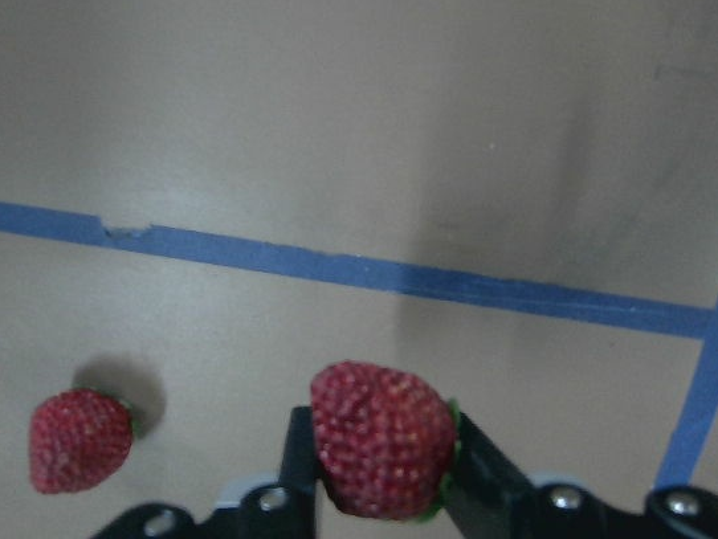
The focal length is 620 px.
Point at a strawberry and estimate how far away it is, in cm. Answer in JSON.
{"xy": [384, 432], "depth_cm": 12.9}
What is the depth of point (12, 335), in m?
0.20
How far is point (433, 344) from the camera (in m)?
0.19
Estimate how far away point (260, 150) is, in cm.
17.9
